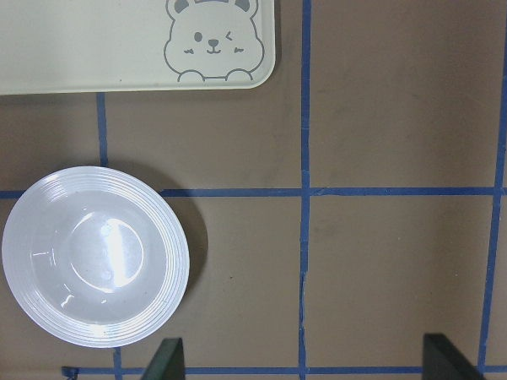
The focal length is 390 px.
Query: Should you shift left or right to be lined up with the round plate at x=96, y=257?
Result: In this image, the round plate sits on the gripper's left.
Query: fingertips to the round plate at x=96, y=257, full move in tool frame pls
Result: In the end effector's own frame, reaching the round plate at x=96, y=257 takes a move of 233 millimetres left, 41 millimetres down and 328 millimetres forward.
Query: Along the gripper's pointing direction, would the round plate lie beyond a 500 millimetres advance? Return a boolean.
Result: false
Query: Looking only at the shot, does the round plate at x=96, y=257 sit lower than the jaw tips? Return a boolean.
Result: False.
